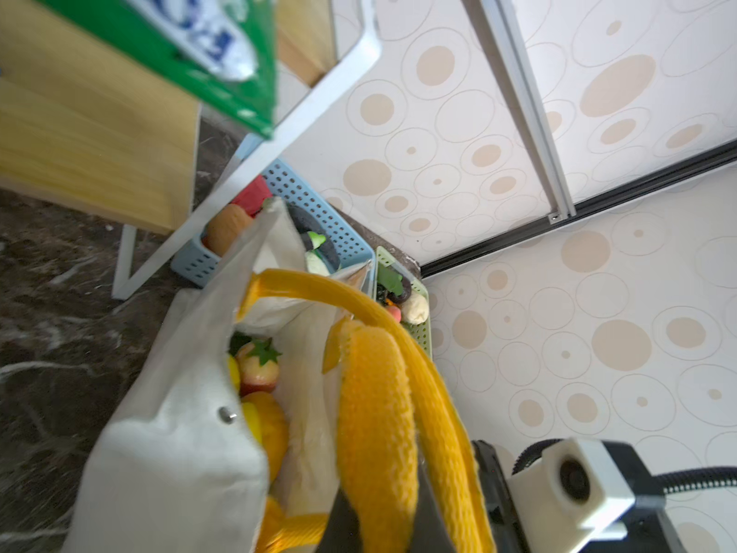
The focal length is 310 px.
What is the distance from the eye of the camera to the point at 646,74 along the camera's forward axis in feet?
1.60

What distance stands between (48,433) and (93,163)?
8.83 inches

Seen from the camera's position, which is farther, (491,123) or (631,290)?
(631,290)

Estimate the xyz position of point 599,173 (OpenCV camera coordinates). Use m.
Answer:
(0.528, -0.220, 0.684)

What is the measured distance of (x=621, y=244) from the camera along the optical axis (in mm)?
724

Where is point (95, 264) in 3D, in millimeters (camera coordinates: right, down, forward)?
(-286, -11, 336)

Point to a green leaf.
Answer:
(262,350)

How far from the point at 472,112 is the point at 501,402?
0.66 m

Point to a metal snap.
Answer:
(228, 415)

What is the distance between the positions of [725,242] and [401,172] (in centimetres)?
68.4

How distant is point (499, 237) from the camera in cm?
89.6

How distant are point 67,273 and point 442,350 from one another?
33.43 inches

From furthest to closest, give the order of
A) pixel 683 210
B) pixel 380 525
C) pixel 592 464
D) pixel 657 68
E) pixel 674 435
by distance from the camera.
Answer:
pixel 683 210
pixel 674 435
pixel 657 68
pixel 592 464
pixel 380 525

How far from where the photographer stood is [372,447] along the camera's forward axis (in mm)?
65

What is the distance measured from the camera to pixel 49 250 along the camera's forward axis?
0.31 meters

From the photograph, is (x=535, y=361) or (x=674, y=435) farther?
(x=535, y=361)

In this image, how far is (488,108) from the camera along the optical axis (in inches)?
21.12

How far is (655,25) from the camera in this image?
1.392 feet

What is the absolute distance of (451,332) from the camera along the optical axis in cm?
94.2
